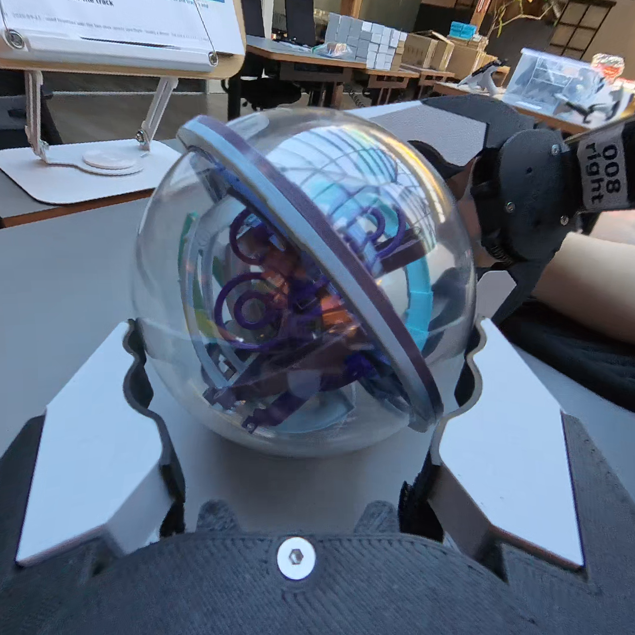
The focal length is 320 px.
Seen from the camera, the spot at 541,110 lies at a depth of 140.0 cm.
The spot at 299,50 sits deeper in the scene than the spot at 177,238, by 221.5 cm.
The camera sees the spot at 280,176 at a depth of 9.7 cm.
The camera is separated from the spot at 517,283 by 20.7 cm.
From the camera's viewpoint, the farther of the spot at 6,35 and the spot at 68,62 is the spot at 68,62.
